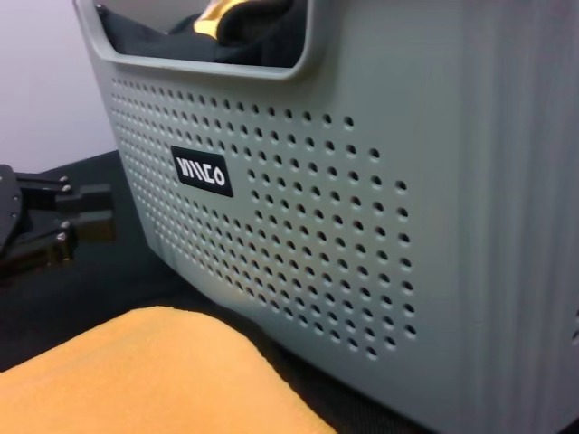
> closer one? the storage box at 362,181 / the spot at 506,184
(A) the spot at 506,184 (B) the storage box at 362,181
(A) the spot at 506,184
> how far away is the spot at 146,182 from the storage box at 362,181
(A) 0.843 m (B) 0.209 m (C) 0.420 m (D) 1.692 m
(B) 0.209 m
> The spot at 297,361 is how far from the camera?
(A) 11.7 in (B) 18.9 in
(A) 11.7 in
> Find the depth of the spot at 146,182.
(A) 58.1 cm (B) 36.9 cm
(B) 36.9 cm
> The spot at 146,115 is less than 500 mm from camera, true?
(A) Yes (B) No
(A) Yes
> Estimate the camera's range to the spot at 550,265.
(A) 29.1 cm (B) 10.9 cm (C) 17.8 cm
(C) 17.8 cm
